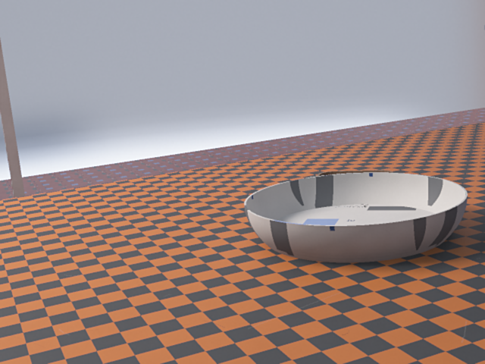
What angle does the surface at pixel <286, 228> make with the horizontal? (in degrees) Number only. 84
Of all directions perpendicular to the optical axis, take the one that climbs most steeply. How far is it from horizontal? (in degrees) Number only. 78
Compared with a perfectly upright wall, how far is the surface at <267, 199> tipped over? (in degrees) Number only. 14
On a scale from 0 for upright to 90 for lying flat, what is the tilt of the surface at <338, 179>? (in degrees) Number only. 6
